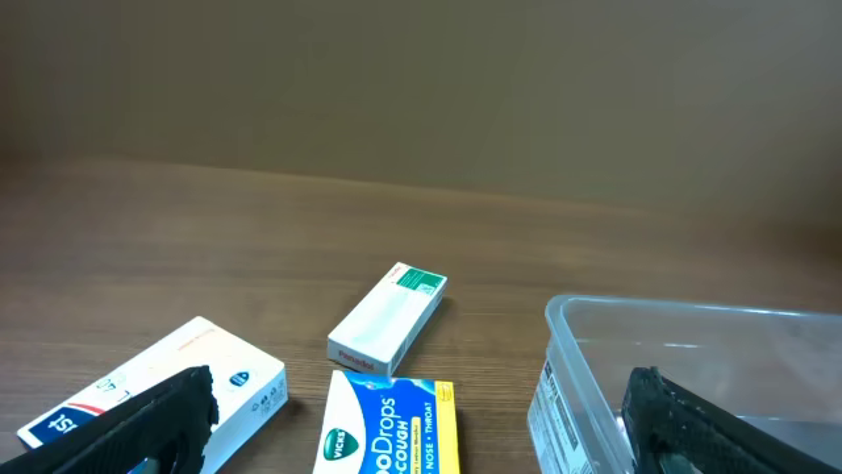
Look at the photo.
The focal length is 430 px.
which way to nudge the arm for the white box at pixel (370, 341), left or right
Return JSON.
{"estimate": "left"}
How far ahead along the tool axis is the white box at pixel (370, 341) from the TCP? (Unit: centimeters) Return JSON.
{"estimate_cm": 17.1}
